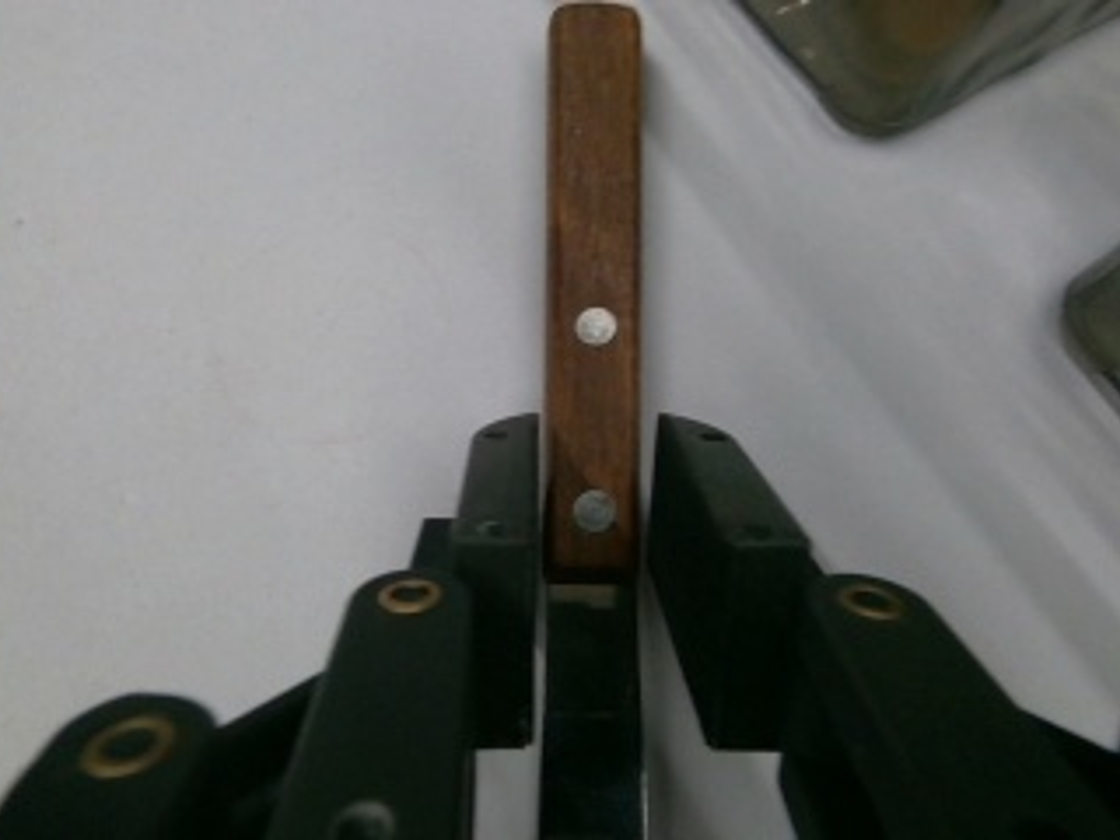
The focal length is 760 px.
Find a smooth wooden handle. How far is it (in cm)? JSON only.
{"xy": [610, 246], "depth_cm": 9.5}
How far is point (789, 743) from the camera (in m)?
0.069
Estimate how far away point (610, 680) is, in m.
0.084
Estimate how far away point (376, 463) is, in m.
0.116
